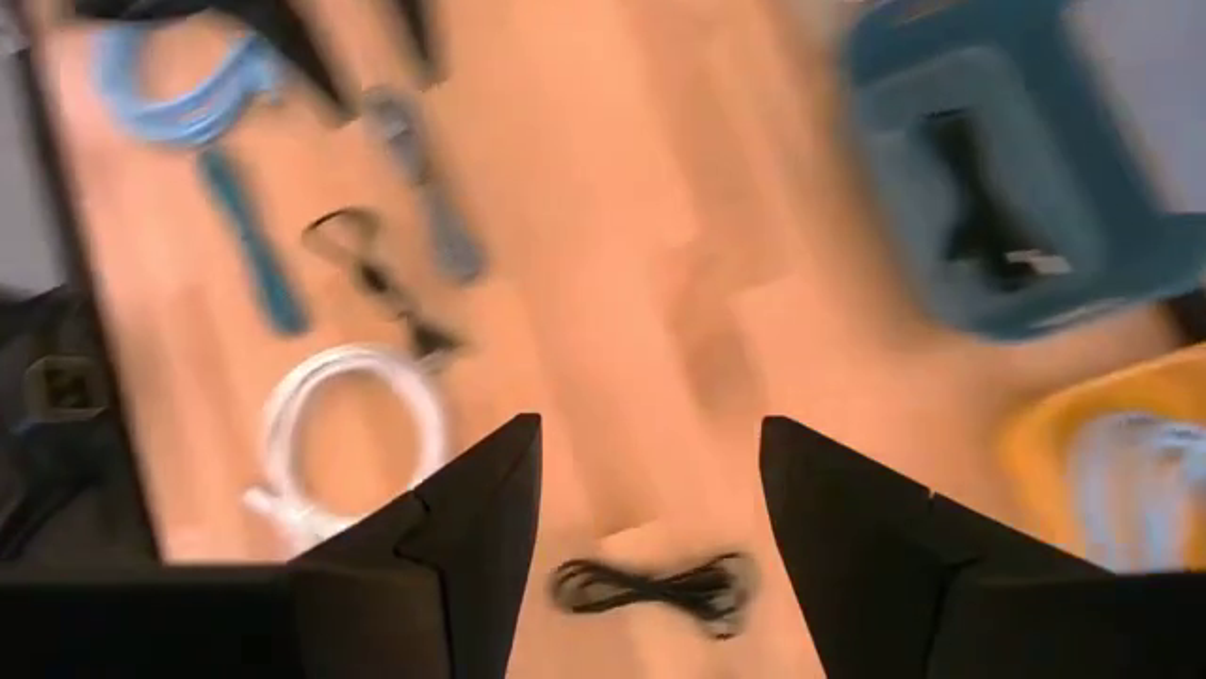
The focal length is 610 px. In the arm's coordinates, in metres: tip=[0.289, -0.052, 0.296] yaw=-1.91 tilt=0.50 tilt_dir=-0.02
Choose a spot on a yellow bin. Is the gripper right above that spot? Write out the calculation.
Yellow bin: at (1157, 387)
Spot straight below the gripper: (694, 415)
Error right in the image ≈ 0.275 m
Error up in the image ≈ 0.019 m
Image right, in the arm's axes = (cos(yaw), sin(yaw)) = (cos(-1.91), sin(-1.91)) = (-0.333, -0.943)
Image up, in the arm's axes = (-sin(yaw), cos(yaw)) = (0.943, -0.333)
Move = error right × image right + error up × image up = 0.275 × (-0.333, -0.943) + 0.019 × (0.943, -0.333) = (-0.074, -0.266) m
Goal = tip + move = (0.289, -0.052) + (-0.074, -0.266) = (0.215, -0.318) m
Length of the move = √((-0.074)² + (-0.266)²) = 0.276 m
Lined up (within 0.02 m)? 0.276 ≥ 0.02, so no
